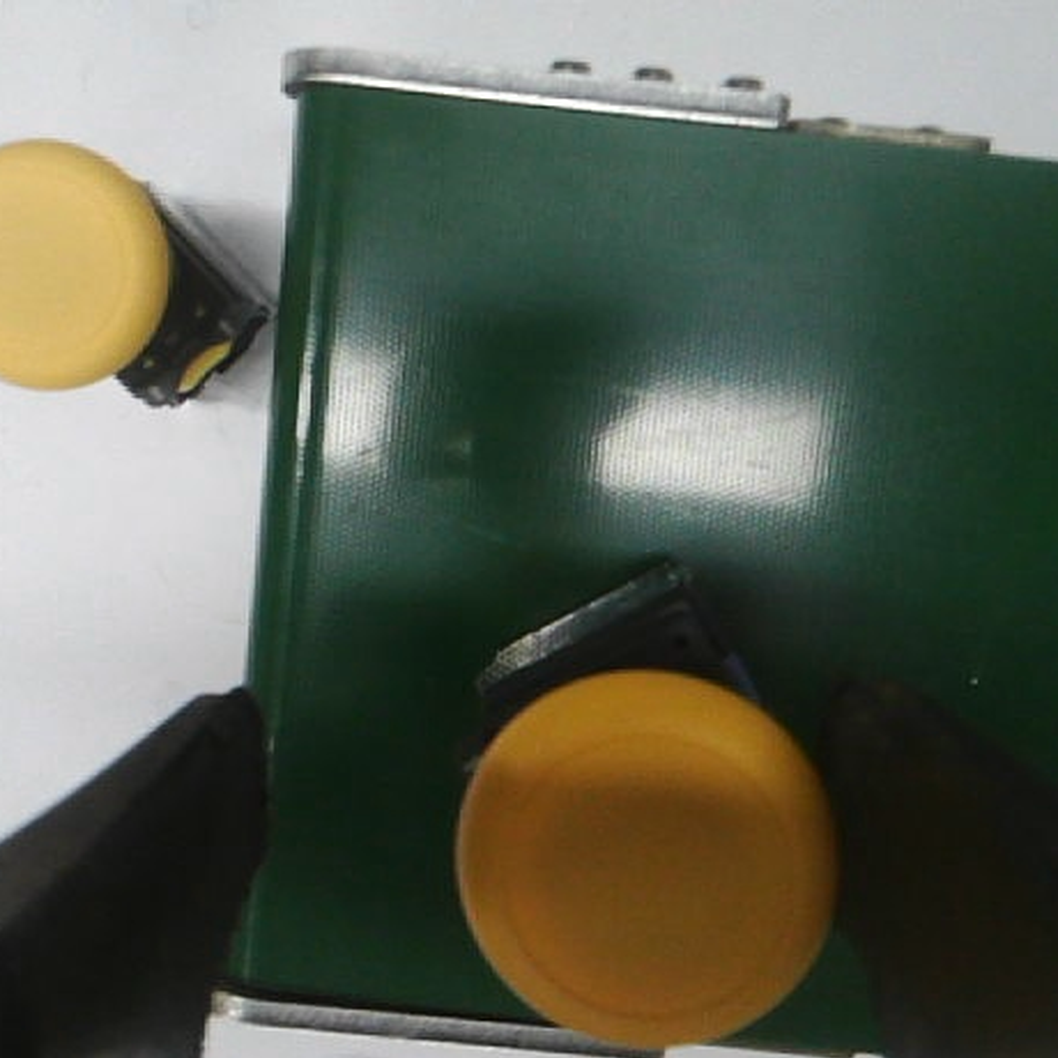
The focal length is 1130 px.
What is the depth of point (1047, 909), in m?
0.08
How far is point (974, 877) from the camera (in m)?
0.09
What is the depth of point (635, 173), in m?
0.18
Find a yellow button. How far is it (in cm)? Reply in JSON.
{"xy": [645, 861], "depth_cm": 12.0}
